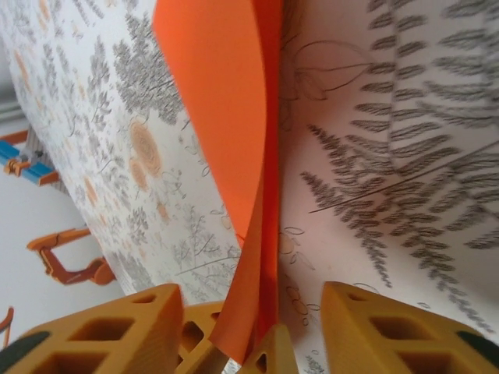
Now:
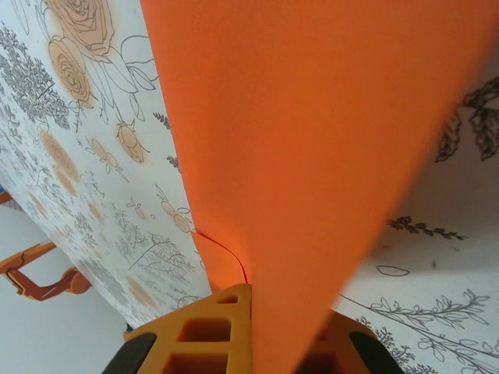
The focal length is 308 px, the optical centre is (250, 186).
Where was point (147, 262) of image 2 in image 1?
[207, 272]
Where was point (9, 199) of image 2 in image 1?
[57, 180]
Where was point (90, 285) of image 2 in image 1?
[114, 279]
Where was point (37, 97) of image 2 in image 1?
[148, 89]
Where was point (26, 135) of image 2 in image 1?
[112, 124]
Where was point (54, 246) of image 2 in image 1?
[89, 233]
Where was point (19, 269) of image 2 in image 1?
[52, 250]
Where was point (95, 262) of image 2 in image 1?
[133, 259]
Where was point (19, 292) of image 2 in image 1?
[47, 272]
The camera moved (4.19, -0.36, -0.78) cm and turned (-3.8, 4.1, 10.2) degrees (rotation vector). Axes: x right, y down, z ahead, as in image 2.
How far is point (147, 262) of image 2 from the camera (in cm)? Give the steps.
Match in image 1: (207, 272)
Lens distortion: small
Without the rotation = (207, 272) rotated by (3.8, -4.1, -10.2) degrees = (199, 259)
Shift in x = 199 - 147 = 52 px
Pixels from centre = 199 - 250 = -51 px
Depth = (focal length * move right - pixels from centre * move ahead) / shift = (308 * 4.19 - (-51) * (-0.78)) / 52 = (1290.52 - 39.78) / 52 = 1250.74 / 52 = 24.1 cm
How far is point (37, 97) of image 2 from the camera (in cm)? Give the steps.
Match in image 1: (148, 89)
Lens distortion: small
Without the rotation = (148, 89) rotated by (3.8, -4.1, -10.2) degrees = (102, 86)
Shift in x = 102 - 37 = 65 px
Pixels from centre = 102 - 250 = -148 px
Depth = (focal length * move right - pixels from centre * move ahead) / shift = (308 * 4.19 - (-148) * (-0.78)) / 65 = (1290.52 - 115.44) / 65 = 1175.08 / 65 = 18.1 cm
